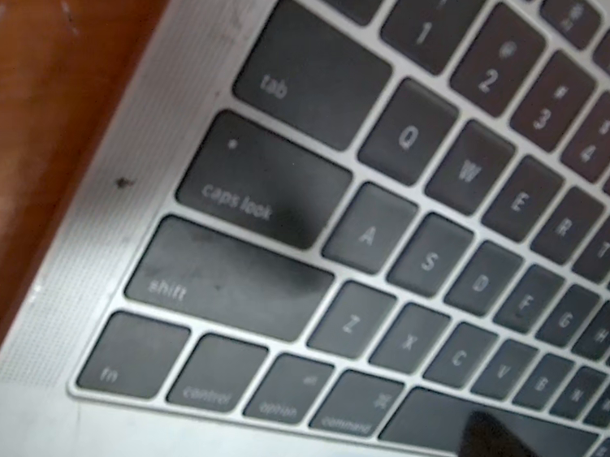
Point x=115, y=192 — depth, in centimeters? 8.5 cm.
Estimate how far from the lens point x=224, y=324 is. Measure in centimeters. 10.9 cm.
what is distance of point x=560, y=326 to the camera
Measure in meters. 0.168 m.
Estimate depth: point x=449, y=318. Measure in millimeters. 143 mm.
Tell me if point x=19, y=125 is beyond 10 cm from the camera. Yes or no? No.
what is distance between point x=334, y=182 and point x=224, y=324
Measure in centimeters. 3.3 cm.
